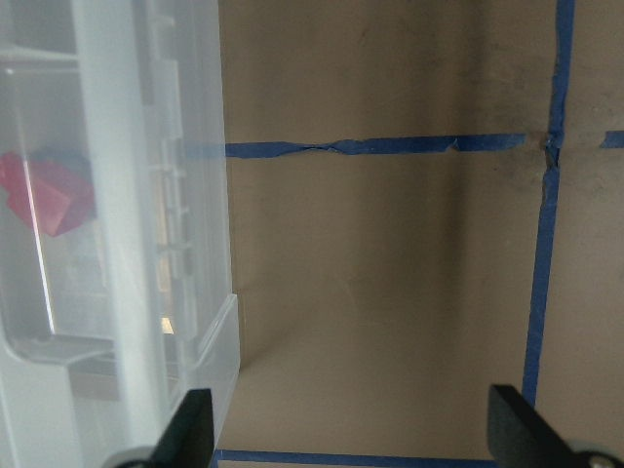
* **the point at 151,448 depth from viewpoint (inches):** 8.8
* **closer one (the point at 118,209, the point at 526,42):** point at 118,209
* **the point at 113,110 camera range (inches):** 7.6
